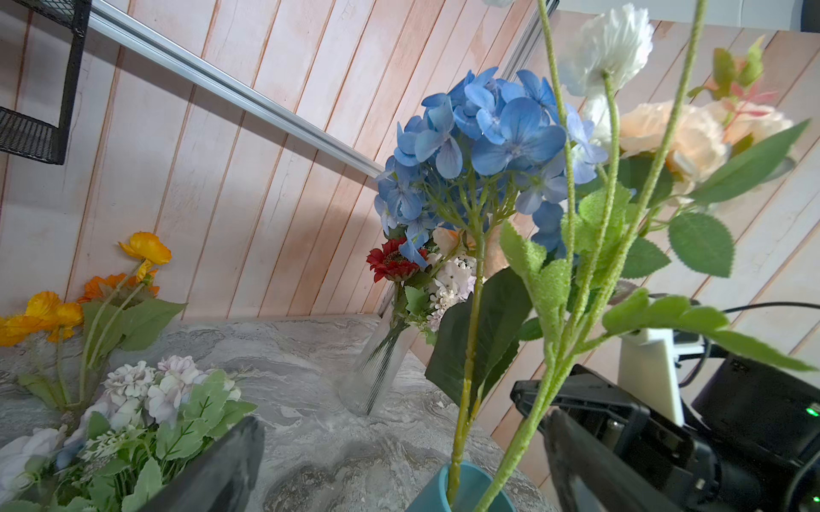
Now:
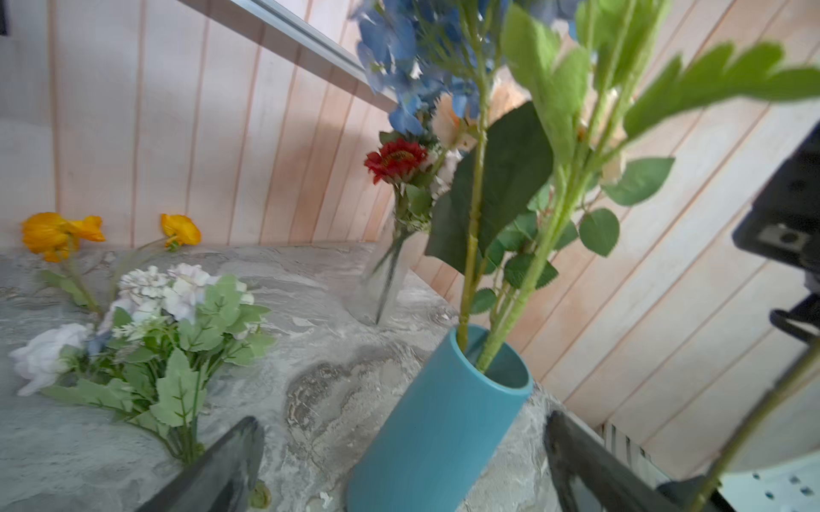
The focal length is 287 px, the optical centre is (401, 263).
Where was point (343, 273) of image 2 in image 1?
[338, 352]
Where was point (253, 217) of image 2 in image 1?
[255, 292]
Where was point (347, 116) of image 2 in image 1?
[356, 202]
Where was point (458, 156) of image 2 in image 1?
[456, 263]
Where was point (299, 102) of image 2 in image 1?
[312, 191]
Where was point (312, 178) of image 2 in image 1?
[317, 256]
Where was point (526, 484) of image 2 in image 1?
out of view
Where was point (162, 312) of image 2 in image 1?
[142, 415]
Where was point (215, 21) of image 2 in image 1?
[245, 129]
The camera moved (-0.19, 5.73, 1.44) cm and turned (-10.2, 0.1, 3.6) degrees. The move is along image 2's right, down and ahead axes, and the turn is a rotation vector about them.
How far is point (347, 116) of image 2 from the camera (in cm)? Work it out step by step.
Match in image 1: (356, 202)
Lens distortion: small, but non-square pixels can throw off triangulation
Depth: about 64.5 cm
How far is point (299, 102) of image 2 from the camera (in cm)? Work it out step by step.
Match in image 1: (312, 191)
Lens distortion: small, but non-square pixels can throw off triangulation
Depth: about 55.3 cm
